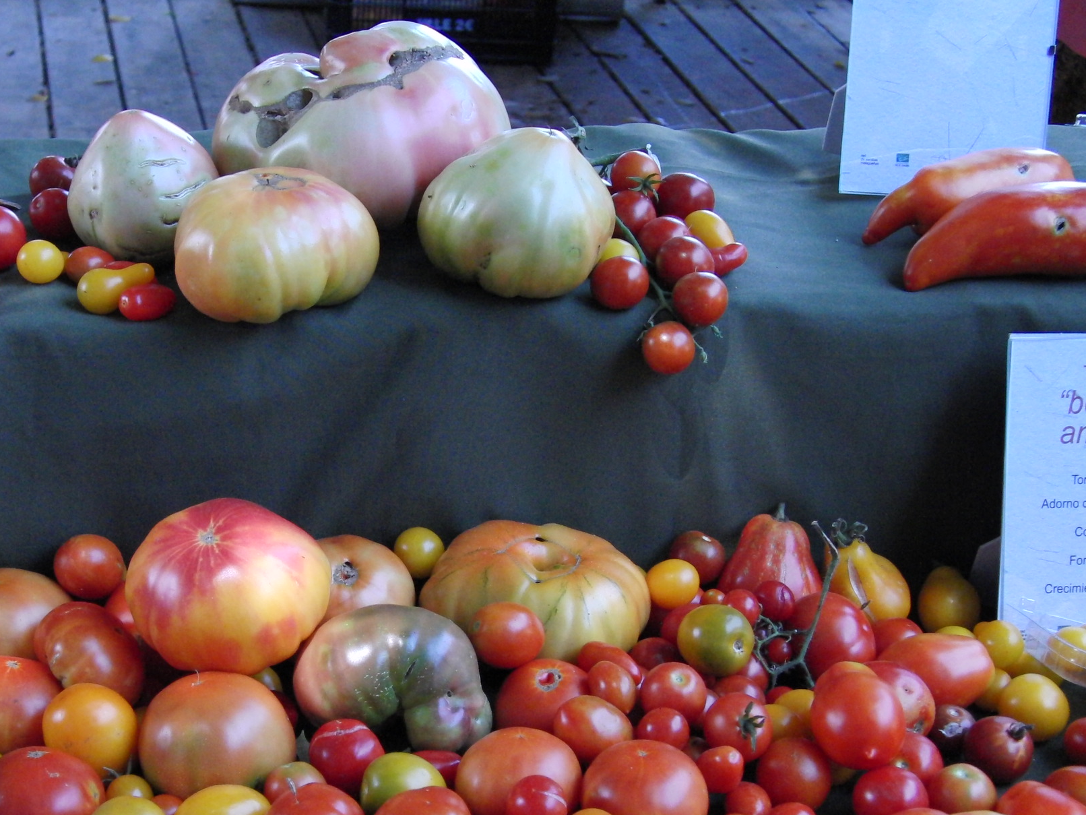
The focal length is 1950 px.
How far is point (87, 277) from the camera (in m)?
0.992
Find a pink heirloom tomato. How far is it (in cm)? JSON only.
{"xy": [363, 113], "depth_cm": 101.4}
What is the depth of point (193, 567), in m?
0.935
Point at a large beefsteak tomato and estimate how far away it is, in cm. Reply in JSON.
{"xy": [227, 587], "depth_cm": 93.1}
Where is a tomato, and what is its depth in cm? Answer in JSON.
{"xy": [213, 733], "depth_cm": 90.8}
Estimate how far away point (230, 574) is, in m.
0.933
